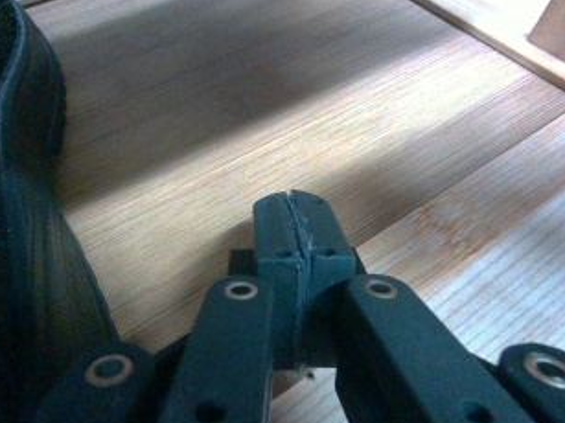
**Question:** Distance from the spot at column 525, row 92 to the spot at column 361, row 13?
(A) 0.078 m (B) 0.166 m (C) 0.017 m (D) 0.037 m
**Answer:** A

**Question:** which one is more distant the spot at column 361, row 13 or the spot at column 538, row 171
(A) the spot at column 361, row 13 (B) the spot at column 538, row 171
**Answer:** A

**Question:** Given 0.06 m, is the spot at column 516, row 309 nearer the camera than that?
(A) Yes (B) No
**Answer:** B

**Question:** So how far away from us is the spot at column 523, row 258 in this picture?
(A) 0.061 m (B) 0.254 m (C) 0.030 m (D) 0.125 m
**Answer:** D

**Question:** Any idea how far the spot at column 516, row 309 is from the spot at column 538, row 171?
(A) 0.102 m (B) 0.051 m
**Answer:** B

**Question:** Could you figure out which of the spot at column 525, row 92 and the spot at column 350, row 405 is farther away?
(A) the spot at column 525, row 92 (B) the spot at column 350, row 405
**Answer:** A

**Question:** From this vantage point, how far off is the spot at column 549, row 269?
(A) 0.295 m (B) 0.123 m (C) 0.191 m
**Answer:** B

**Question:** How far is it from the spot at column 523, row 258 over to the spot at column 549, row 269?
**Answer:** 0.007 m.

